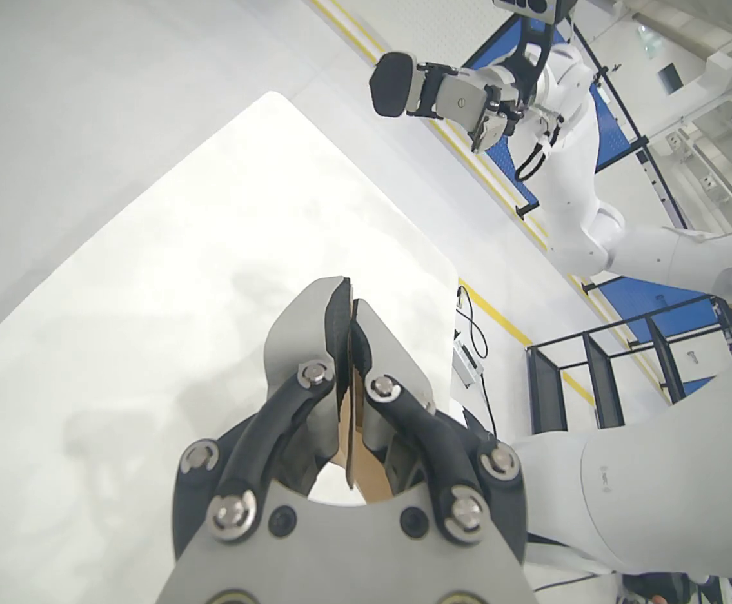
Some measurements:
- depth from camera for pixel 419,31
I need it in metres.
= 2.35
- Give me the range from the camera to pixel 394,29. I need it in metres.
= 2.38
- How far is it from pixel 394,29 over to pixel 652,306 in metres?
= 3.91
